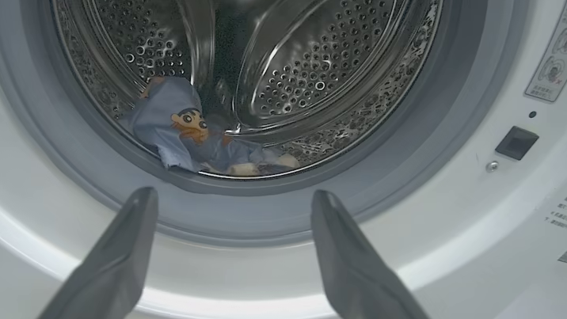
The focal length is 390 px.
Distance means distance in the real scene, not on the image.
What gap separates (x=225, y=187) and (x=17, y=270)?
0.176 meters

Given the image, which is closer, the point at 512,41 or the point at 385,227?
the point at 512,41

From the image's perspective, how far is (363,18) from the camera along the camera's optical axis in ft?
1.801

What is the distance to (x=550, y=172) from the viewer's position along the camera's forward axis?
28.3 cm

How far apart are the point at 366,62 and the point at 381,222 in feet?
1.100

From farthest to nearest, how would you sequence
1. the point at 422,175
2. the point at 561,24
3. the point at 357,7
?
the point at 357,7
the point at 422,175
the point at 561,24

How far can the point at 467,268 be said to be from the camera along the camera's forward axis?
0.320m

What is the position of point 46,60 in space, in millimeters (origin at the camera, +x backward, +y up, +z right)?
(-240, 66, -157)

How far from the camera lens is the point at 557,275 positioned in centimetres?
111.2

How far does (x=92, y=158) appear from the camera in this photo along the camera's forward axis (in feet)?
0.868

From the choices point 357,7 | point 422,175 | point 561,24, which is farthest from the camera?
point 357,7

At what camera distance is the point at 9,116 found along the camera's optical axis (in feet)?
0.755

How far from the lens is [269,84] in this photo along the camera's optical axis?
578 mm

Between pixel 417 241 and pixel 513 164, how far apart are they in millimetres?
89

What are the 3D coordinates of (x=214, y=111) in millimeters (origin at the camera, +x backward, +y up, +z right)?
(-584, 73, -107)

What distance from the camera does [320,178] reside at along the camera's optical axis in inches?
12.72

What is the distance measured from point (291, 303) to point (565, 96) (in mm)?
255

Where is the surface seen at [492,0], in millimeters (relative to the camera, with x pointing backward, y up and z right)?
(-223, 88, 115)

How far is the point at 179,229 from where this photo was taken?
0.963 ft

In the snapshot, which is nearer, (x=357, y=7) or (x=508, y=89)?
(x=508, y=89)

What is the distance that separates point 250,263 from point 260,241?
30 mm

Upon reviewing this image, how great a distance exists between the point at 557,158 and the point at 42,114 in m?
0.347
